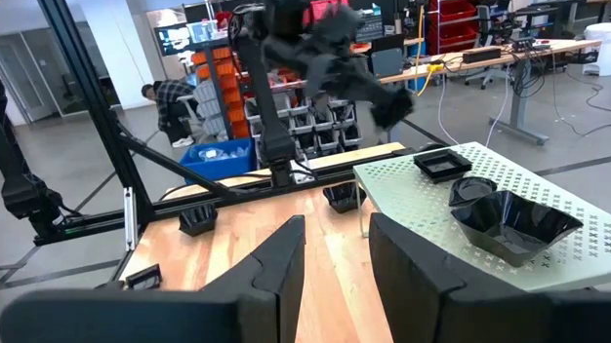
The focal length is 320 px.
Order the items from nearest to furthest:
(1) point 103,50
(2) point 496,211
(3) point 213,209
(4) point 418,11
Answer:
1. (2) point 496,211
2. (3) point 213,209
3. (4) point 418,11
4. (1) point 103,50

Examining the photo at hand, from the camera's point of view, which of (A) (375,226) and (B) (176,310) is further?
(A) (375,226)

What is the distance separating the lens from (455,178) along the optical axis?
1.523 ft

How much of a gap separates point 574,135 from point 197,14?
3790 millimetres

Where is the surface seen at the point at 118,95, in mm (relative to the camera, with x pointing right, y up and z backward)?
(-2983, 1207, -4973)

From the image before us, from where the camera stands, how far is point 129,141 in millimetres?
708

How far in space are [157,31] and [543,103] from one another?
505.8 centimetres

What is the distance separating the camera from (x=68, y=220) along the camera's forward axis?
2.608 ft

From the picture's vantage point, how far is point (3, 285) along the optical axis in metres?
2.008

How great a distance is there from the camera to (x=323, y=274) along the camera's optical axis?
0.543 meters

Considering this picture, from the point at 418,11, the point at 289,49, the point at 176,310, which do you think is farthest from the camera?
the point at 418,11

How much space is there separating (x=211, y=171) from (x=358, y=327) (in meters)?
1.989

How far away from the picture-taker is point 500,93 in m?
3.828

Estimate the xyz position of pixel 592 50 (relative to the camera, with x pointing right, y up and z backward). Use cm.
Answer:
(228.4, 96.5, -249.5)

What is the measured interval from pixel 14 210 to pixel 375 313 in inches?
32.11

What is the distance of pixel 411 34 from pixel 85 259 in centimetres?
380.3

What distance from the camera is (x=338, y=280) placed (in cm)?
52.6

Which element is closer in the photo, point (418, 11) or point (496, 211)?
point (496, 211)

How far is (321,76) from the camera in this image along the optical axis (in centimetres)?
38.8

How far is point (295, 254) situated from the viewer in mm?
76

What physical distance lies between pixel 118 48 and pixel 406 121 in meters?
4.381

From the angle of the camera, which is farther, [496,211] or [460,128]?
[460,128]

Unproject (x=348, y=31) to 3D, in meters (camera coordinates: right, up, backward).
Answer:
(0.060, 0.192, -0.431)
